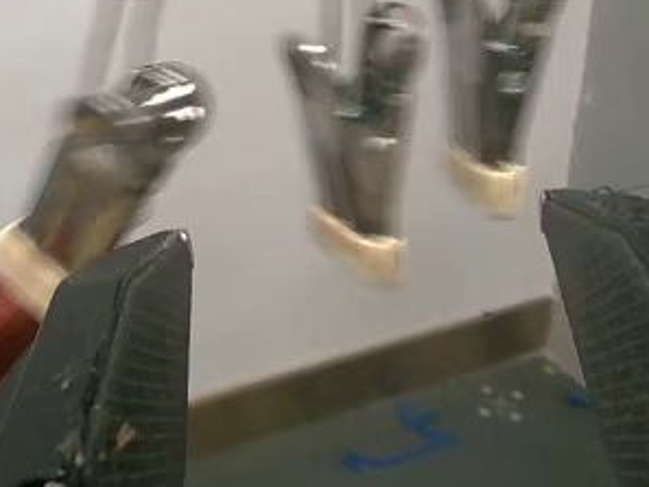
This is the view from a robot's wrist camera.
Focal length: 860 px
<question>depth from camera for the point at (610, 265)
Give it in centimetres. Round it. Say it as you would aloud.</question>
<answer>eight centimetres</answer>
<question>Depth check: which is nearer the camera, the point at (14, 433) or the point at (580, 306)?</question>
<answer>the point at (14, 433)</answer>
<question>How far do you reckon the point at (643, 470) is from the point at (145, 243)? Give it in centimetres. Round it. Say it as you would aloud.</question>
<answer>six centimetres</answer>
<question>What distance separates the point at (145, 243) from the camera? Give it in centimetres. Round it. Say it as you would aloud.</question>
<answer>ten centimetres</answer>
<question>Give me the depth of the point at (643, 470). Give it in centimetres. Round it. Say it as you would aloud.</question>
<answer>eight centimetres</answer>
